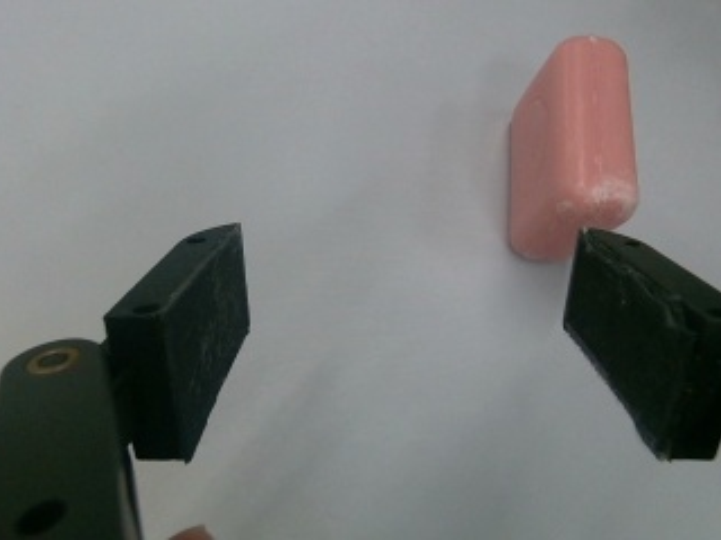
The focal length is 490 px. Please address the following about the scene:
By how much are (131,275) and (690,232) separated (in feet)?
0.804

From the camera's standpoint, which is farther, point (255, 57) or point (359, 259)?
point (255, 57)

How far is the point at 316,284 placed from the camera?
0.642 ft

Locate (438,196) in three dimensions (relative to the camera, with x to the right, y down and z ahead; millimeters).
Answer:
(34, -32, 214)

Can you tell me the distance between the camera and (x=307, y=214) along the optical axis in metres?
0.205

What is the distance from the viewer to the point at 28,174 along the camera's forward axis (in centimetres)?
19.7

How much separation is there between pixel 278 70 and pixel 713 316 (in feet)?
0.675

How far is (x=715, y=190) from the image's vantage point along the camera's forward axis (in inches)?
9.13

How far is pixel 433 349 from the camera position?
19.2 centimetres

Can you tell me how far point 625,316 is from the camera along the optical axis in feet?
0.284

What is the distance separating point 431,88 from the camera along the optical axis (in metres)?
0.233

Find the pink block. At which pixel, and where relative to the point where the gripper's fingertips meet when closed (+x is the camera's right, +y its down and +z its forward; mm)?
(573,145), offset (66, -39, 61)

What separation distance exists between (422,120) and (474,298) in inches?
3.43

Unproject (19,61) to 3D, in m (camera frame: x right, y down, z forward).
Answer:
(-0.147, -0.090, 0.214)

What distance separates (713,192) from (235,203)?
226mm

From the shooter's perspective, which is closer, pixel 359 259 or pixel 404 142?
pixel 359 259

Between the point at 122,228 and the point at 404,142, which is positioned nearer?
the point at 122,228

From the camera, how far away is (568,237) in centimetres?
17.8
